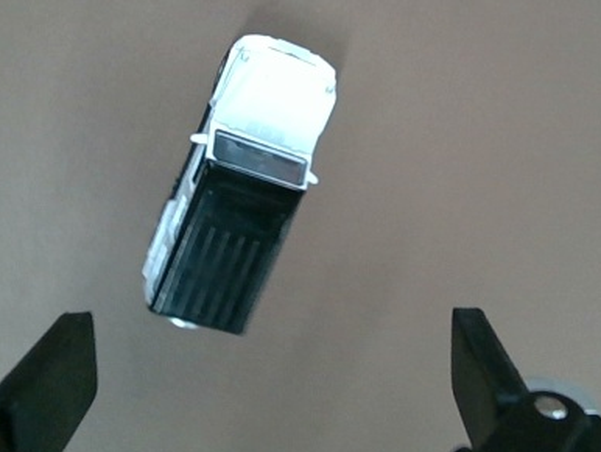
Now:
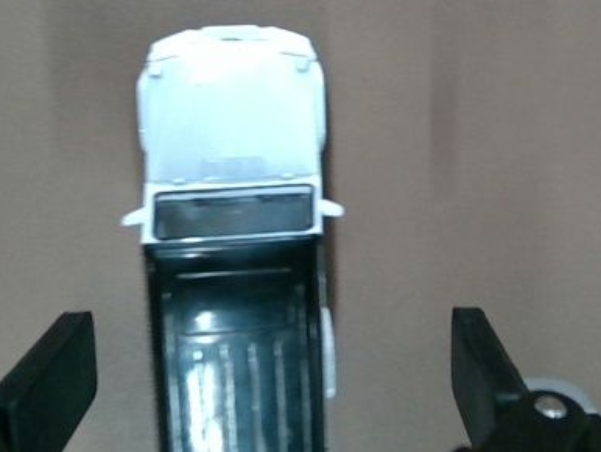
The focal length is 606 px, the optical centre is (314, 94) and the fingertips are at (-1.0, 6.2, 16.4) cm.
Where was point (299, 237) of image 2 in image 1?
[292, 188]
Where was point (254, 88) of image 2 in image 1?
[295, 88]
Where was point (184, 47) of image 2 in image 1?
[264, 48]
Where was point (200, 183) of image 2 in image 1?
[243, 133]
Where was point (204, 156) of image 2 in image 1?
[252, 118]
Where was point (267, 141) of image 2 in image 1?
[290, 124]
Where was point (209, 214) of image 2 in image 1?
[243, 154]
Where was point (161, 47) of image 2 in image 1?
[250, 41]
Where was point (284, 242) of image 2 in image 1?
[283, 187]
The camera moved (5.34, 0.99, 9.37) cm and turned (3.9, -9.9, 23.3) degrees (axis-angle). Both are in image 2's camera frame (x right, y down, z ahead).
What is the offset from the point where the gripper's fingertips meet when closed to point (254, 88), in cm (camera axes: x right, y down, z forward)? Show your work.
Match in image 1: (295, 88)
Lens distortion: small
Without the rotation = (295, 88) rotated by (-3.9, 9.9, -23.3) degrees = (405, 115)
Shift in x = 405 - 254 = 151 px
Pixels from centre = 405 - 314 = 91 px
Depth = (focal length * move right - pixels from centre * move ahead) / shift = (606 * 5.34 - 91 * 9.37) / 151 = (3236.04 - 852.67) / 151 = 2383.37 / 151 = 15.8 cm
Right of the camera = (x - centre x) * depth / focal length = (254 - 314) * 15.8 / 606 = -1.6 cm
Down from the camera = (y - centre y) * depth / focal length = (88 - 94) * 15.8 / 606 = -0.2 cm
From the fingertips = (right, down, depth) - fingertips = (-1.6, -0.2, 15.8) - (-1.0, 6.2, 16.4) = (-0.6, -6.4, -0.6) cm
Between the fingers? no
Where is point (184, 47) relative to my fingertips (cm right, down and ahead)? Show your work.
Match in image 1: (264, 48)
Lens distortion: small
Without the rotation = (264, 48) rotated by (-3.9, 9.9, -23.3) degrees = (360, 91)
Shift in x = 360 - 184 = 176 px
Pixels from centre = 360 - 314 = 46 px
Depth = (focal length * move right - pixels from centre * move ahead) / shift = (606 * 5.34 - 46 * 9.37) / 176 = (3236.04 - 431.02) / 176 = 2805.02 / 176 = 15.9 cm
Right of the camera = (x - centre x) * depth / focal length = (184 - 314) * 15.9 / 606 = -3.4 cm
Down from the camera = (y - centre y) * depth / focal length = (47 - 94) * 15.9 / 606 = -1.2 cm
From the fingertips = (right, down, depth) - fingertips = (-3.4, -1.2, 15.9) - (-1.0, 6.2, 16.4) = (-2.4, -7.4, -0.5) cm
Between the fingers? no
